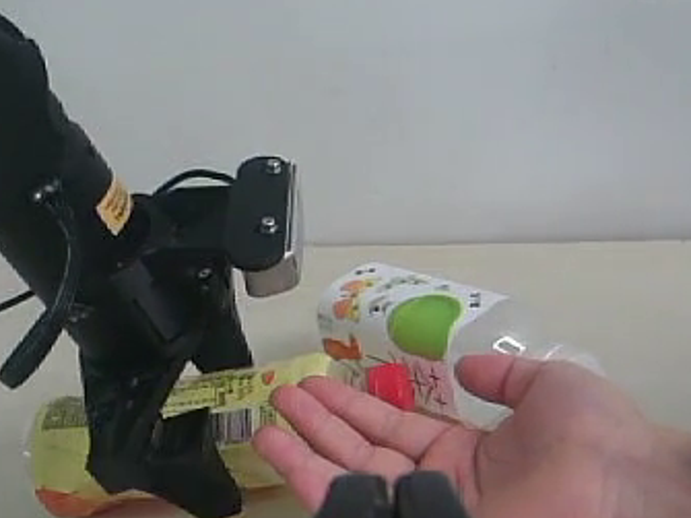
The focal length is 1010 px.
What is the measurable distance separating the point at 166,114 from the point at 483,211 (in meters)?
0.270

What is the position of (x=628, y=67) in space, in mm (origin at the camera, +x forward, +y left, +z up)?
(644, -180, 122)

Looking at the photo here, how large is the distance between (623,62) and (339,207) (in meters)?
0.250

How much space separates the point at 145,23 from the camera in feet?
2.574

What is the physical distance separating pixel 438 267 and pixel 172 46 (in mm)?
267

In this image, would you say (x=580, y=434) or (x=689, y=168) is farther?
(x=689, y=168)

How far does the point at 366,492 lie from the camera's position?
11.0cm

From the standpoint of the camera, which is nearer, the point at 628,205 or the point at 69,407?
the point at 69,407

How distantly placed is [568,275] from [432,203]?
0.133m

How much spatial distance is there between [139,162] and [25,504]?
35.4cm

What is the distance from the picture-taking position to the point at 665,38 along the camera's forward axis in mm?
626

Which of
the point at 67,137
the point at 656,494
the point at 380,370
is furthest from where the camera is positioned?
the point at 380,370

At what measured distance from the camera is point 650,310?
1.967 feet

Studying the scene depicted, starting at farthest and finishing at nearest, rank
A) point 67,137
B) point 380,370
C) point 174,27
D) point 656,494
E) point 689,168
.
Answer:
point 174,27 > point 689,168 > point 380,370 > point 67,137 > point 656,494

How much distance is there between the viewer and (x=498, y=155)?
714 millimetres

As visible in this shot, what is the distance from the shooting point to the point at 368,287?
0.578 metres

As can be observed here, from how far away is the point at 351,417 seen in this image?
0.407m

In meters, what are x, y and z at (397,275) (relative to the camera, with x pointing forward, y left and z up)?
(0.587, -0.030, -0.010)

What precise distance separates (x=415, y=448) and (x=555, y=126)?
365 mm

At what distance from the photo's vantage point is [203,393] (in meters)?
0.517

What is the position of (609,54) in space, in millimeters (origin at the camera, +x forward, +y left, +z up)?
(646, -168, 130)

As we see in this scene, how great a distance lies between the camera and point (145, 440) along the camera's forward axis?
449 mm

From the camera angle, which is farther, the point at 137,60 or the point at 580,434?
the point at 137,60
